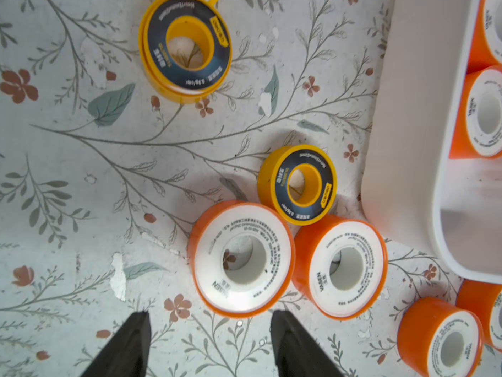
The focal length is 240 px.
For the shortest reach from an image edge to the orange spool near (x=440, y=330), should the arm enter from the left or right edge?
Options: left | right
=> right
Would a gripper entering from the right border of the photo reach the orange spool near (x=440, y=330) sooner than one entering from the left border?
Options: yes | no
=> yes
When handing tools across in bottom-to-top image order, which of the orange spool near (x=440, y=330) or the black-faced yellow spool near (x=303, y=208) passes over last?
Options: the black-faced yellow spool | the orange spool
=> the black-faced yellow spool
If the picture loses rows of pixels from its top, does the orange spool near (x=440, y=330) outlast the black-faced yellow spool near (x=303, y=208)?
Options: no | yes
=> yes
